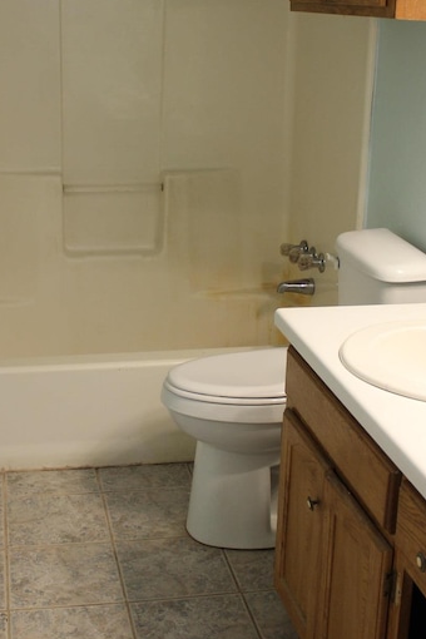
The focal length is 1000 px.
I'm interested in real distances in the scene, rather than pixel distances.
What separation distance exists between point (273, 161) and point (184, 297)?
66 centimetres

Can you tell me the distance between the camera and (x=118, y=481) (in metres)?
3.20

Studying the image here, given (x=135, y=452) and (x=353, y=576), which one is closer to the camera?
(x=353, y=576)

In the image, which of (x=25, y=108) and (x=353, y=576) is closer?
(x=353, y=576)

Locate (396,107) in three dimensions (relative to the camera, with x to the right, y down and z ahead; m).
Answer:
(0.52, -0.60, 2.82)

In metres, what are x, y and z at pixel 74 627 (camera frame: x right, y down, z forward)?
(-0.34, 0.75, 2.49)

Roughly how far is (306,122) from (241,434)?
1472 mm

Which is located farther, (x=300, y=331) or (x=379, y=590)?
(x=300, y=331)

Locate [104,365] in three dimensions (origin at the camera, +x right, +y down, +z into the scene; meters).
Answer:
(-0.35, 0.14, 3.20)

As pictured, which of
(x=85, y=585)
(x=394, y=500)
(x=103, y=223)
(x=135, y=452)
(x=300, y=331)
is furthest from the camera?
(x=103, y=223)

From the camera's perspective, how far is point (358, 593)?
188 cm

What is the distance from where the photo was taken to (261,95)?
3878 millimetres

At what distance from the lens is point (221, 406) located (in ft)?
8.80

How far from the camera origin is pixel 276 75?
3868mm

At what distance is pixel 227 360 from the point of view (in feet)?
9.64

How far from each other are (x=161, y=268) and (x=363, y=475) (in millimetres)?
2270

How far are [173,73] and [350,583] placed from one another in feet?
7.81

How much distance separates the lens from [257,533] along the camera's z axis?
283cm

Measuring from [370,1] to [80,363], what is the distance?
1505 mm

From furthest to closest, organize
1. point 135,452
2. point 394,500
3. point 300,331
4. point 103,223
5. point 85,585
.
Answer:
point 103,223 > point 135,452 > point 85,585 > point 300,331 > point 394,500

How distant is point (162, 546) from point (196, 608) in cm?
31

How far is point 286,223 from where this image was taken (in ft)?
13.3

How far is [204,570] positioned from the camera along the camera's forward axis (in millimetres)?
2737
